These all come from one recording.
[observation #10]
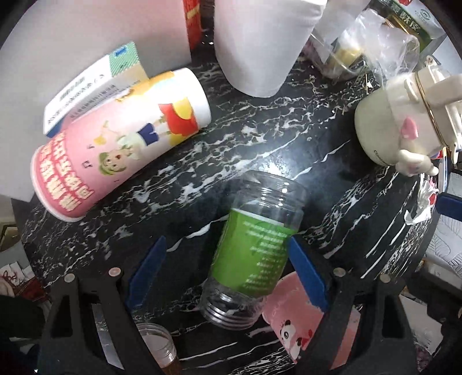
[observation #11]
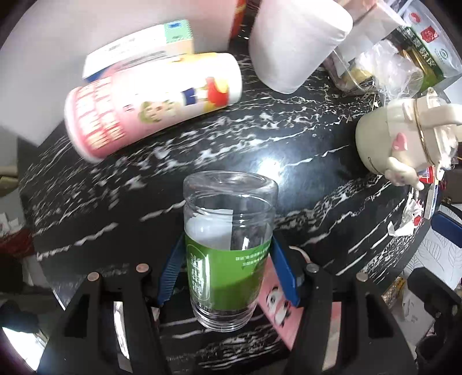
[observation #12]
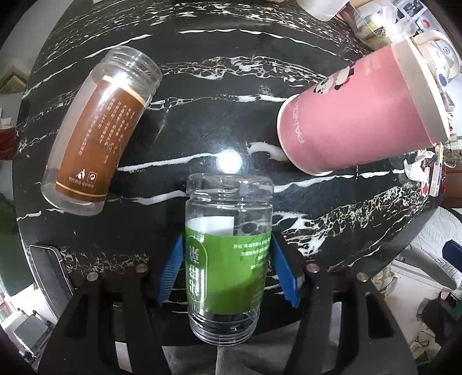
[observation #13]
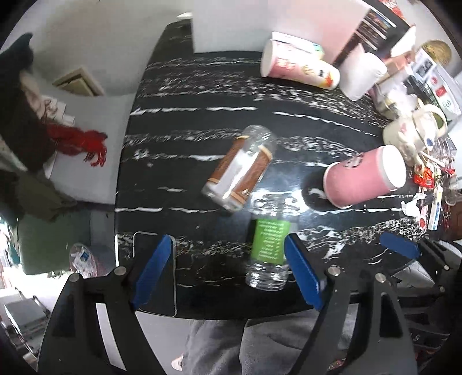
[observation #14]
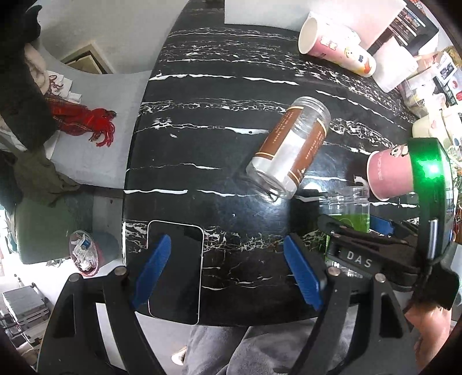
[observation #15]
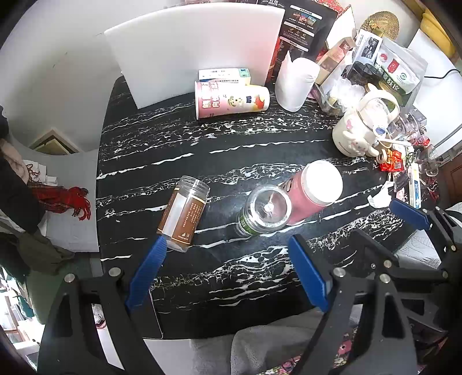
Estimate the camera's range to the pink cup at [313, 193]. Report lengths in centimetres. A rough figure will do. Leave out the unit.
20
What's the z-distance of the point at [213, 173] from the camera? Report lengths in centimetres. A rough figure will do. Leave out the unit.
35
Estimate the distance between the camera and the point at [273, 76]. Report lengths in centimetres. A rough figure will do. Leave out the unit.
44
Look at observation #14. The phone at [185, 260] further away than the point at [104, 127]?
No.
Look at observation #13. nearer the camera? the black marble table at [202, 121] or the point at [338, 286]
point at [338, 286]
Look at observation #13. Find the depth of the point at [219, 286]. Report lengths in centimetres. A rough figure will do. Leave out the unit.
25
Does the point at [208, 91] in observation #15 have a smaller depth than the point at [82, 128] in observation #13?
Yes.
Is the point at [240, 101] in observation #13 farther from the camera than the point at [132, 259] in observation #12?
Yes.
